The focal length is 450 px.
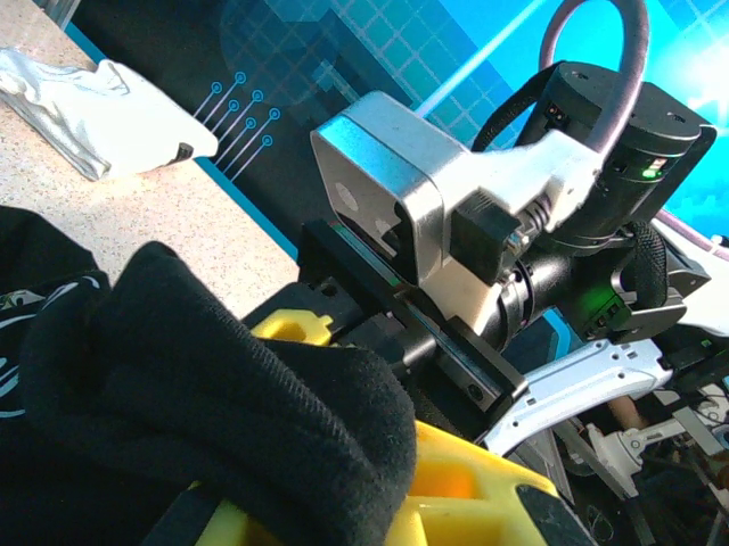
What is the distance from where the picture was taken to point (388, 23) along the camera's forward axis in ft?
2.00

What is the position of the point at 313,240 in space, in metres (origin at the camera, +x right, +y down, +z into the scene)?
(-0.019, -0.012, 0.171)

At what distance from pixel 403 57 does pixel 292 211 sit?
0.953 ft

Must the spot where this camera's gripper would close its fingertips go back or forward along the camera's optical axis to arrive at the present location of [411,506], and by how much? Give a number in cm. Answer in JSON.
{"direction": "back", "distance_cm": 3.5}

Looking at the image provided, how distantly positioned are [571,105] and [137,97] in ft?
2.01

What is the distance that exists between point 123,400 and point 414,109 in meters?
0.64

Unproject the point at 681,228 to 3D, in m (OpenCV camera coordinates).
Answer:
(0.217, -0.030, 0.300)

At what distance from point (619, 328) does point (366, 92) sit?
0.53 meters

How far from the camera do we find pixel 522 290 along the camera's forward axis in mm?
194

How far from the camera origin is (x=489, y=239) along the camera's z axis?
110 mm

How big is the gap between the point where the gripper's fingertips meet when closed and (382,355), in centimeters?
4.7

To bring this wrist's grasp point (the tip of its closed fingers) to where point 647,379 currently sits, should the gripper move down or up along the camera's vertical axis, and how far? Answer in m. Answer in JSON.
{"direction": "down", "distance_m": 0.066}

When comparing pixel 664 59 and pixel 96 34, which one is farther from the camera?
pixel 96 34

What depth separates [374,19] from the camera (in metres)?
0.61

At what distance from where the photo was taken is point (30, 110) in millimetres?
463

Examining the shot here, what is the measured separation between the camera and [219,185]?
2.244ft

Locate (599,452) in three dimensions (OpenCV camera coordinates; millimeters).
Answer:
(654, 500, 1220)

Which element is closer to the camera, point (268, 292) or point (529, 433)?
point (529, 433)

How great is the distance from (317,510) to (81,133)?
0.54 m

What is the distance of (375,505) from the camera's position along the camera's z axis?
60mm

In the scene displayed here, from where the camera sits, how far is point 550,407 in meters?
0.43

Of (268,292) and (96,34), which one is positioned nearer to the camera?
(268,292)

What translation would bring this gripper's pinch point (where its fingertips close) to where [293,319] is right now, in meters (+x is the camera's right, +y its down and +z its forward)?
(-0.025, -0.019, 0.054)

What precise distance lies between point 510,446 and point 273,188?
0.52 m

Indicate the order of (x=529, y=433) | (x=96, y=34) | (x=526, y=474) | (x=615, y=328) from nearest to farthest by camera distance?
(x=526, y=474) → (x=615, y=328) → (x=529, y=433) → (x=96, y=34)

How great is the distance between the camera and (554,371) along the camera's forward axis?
1.437ft

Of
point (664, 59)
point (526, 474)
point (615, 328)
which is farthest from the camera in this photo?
point (664, 59)
